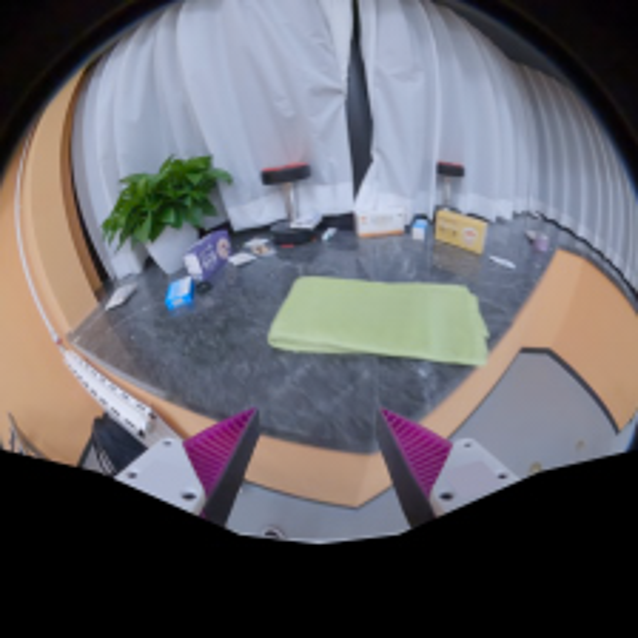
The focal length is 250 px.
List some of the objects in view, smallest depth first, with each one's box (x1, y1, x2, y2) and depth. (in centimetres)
green folded towel: [268, 276, 490, 365]; 46.0 cm
green potted plant: [103, 157, 234, 273]; 58.0 cm
blue box: [165, 276, 194, 310]; 58.6 cm
black red stool: [262, 162, 313, 245]; 66.2 cm
yellow box: [436, 208, 487, 253]; 67.7 cm
purple box: [185, 231, 231, 282]; 68.0 cm
blue box: [410, 219, 427, 239]; 74.0 cm
black red stool: [436, 162, 464, 211]; 74.8 cm
white orange box: [356, 208, 404, 236]; 79.1 cm

